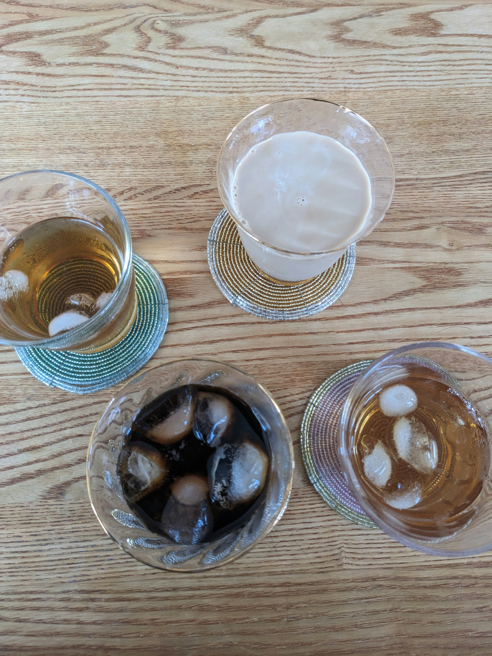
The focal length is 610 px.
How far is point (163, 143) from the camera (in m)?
0.351
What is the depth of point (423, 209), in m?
0.347
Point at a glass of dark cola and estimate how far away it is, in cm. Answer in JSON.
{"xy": [189, 465], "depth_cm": 29.0}
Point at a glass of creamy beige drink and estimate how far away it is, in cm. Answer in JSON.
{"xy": [304, 184], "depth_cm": 31.5}
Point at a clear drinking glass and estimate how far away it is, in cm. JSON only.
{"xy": [115, 443], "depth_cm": 28.4}
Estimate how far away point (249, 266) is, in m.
0.339
